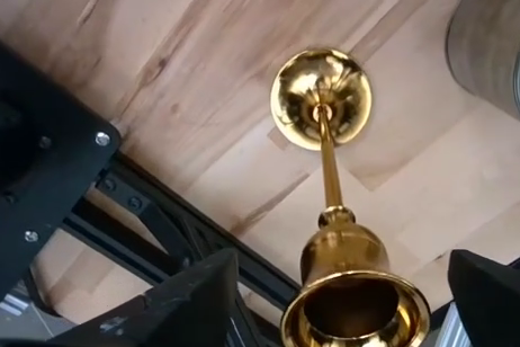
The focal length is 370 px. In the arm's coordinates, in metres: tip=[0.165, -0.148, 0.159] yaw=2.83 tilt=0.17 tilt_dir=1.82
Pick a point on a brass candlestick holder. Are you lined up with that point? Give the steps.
Brass candlestick holder: pixel (355, 320)
Going straight down, the gripper lands at: (342, 269)
Gap right in the image ≈ -0.001 m
Gap up in the image ≈ 0.002 m
Image right, in the arm's axes = (cos(yaw), sin(yaw)) = (cos(2.83), sin(2.83)) = (-0.952, 0.307)
Image up, in the arm's axes = (-sin(yaw), cos(yaw)) = (-0.307, -0.952)
Move = gap right × image right + gap up × image up = -0.001 × (-0.952, 0.307) + 0.002 × (-0.307, -0.952) = (0.000, -0.002) m
Goal = tip + move = (0.165, -0.148) + (0.000, -0.002) = (0.165, -0.150) m
Length of the move = √(0.000² + (-0.002)²) = 0.002 m
Lined up (within 0.02 m)? 0.002 < 0.02, so yes
